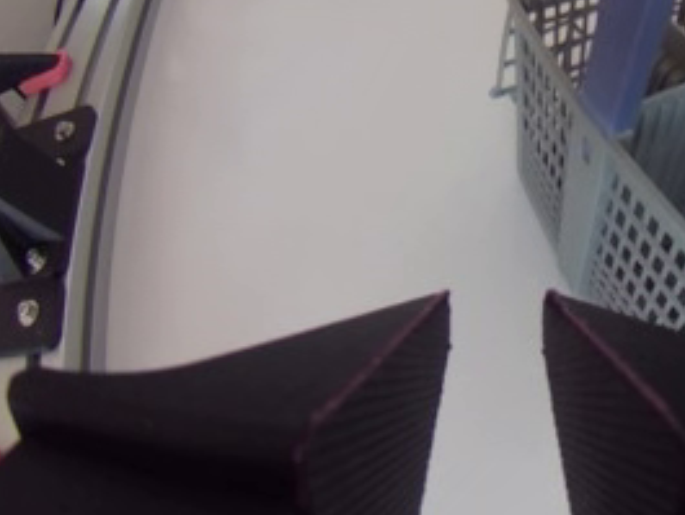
relative depth point (241, 94) wrt point (598, 291) (centimeters):
15.4
closer to camera (point (127, 306) vs point (45, 358)):
point (45, 358)
point (383, 495) vs point (497, 433) closest:
point (383, 495)
sensor-to-point (389, 278) distance (centimeters):
29.0
distance from point (45, 358) to point (497, 433) (centimeters):
21.8
